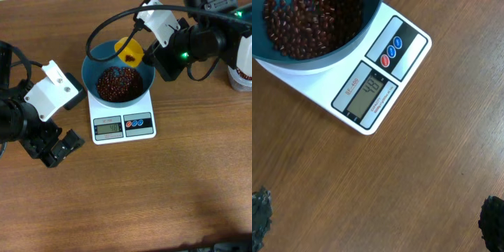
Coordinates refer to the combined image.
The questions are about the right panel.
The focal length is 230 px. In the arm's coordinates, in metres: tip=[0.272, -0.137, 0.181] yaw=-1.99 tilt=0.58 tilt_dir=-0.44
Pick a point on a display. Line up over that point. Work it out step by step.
Display: pixel (365, 91)
Going straight down, the gripper lands at: (376, 172)
Offset right in the image ≈ -0.014 m
Offset up in the image ≈ 0.099 m
Image right, in the arm's axes = (cos(yaw), sin(yaw)) = (cos(-1.99), sin(-1.99)) = (-0.407, -0.913)
Image up, in the arm's axes = (-sin(yaw), cos(yaw)) = (0.913, -0.407)
Move = offset right · image right + offset up · image up = -0.014 · (-0.407, -0.913) + 0.099 · (0.913, -0.407) = (0.096, -0.028) m
Target = tip + move = (0.272, -0.137) + (0.096, -0.028) = (0.368, -0.165) m
Distance to move = √(0.096² + (-0.028)²) = 0.100 m
Lined up already (within 0.02 m)? 0.100 ≥ 0.02, so no
